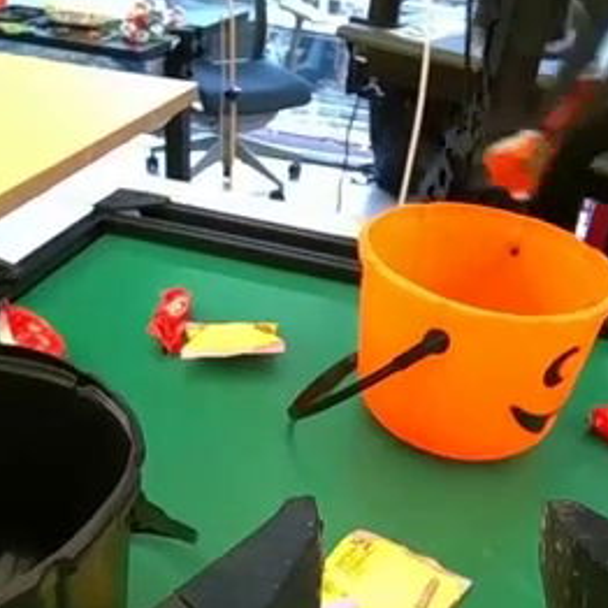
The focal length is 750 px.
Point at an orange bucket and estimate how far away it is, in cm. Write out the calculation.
Position in the image: (486, 379)
Opposite edges: (361, 296), (573, 383)
Apparent span = √((573 - 361)² + (383 - 296)²) = 229 px
Actual span ≈ 15.0 cm
Depth = focal length · actual span / apparent span = 750 · 15.0 / 229 = 49.1 cm
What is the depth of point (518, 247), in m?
0.579
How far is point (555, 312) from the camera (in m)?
0.563
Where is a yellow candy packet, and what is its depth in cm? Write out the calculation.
Position in the image: (228, 339)
Opposite edges: (186, 341), (281, 341)
Apparent span = 281 - 186 = 95 px
Actual span ≈ 7.5 cm
Depth = focal length · actual span / apparent span = 750 · 7.5 / 95 = 59.2 cm
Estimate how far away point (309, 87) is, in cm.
293.7
